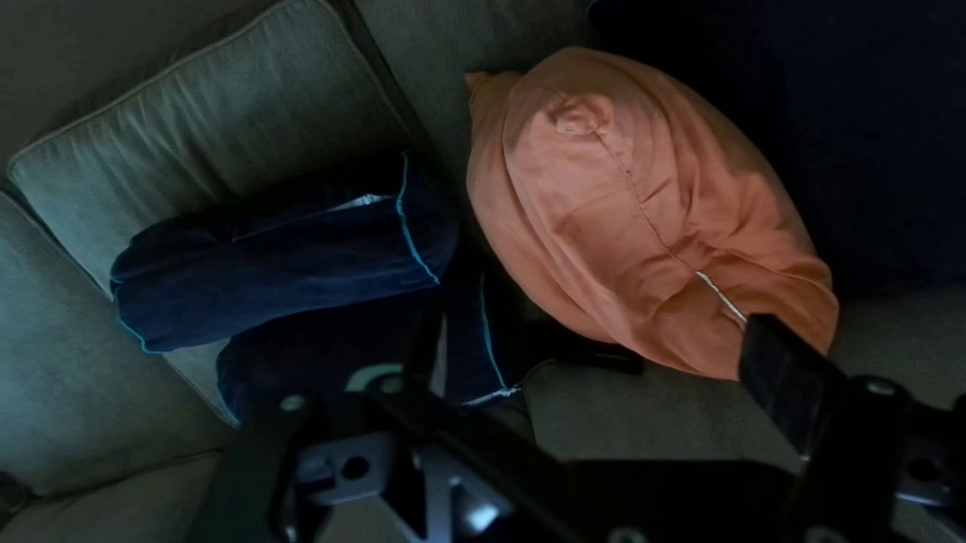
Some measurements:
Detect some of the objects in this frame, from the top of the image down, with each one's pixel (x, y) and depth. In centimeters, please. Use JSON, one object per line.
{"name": "gray sofa cushion", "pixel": [428, 48], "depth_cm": 62.1}
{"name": "gray sofa cushion", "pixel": [52, 53], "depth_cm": 74.1}
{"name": "gray sofa cushion", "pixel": [287, 93], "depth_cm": 65.9}
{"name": "dark navy cushion", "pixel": [858, 107], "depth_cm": 42.2}
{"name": "orange pillow", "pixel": [632, 211], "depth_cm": 46.7}
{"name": "dark blue bolster pillow", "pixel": [368, 228], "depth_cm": 59.8}
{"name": "gray sofa cushion", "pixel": [918, 341], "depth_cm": 52.8}
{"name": "dark blue bolster pillow", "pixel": [326, 354], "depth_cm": 68.7}
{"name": "gray sofa cushion", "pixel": [197, 364], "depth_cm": 90.6}
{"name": "gray sofa cushion", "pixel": [81, 405], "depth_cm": 99.6}
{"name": "gray sofa cushion", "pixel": [159, 505], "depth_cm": 96.5}

